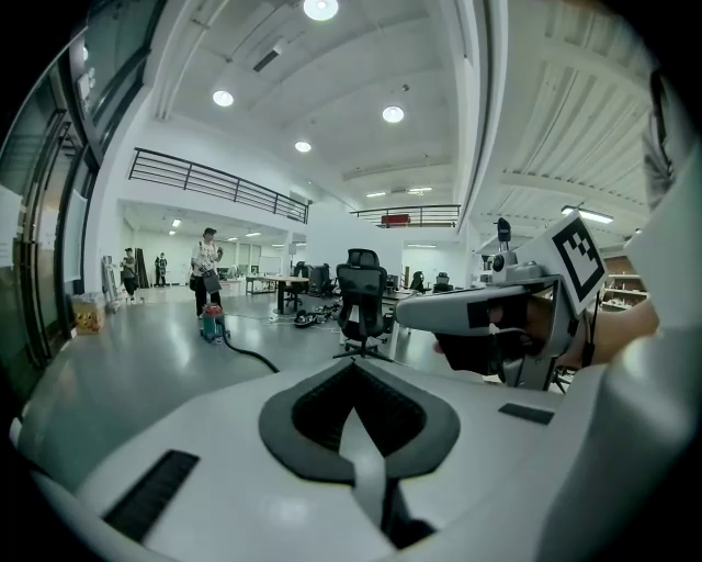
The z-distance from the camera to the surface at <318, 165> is 7.01 m.
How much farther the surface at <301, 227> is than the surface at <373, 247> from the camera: 1.47 m.
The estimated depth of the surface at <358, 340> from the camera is 1.57 m.
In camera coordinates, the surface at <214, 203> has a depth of 3.80 m.
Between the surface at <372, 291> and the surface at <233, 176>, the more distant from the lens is the surface at <233, 176>.
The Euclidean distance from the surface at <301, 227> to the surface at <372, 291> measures 6.29 m.
